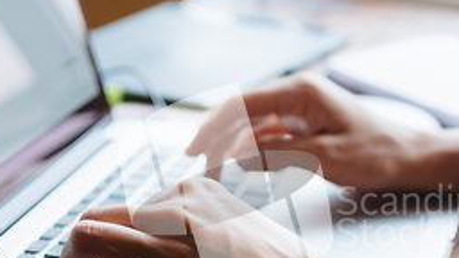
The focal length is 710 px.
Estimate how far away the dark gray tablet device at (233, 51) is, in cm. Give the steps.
Edge pixels: (107, 81), (342, 33)
Actual span: about 34.4 cm
Apparent span = sqrt((342 - 107)^2 + (81 - 33)^2) = 240 px
Distance = focal length * actual span / apparent span = 710 * 34.4 / 240 = 101.8 cm
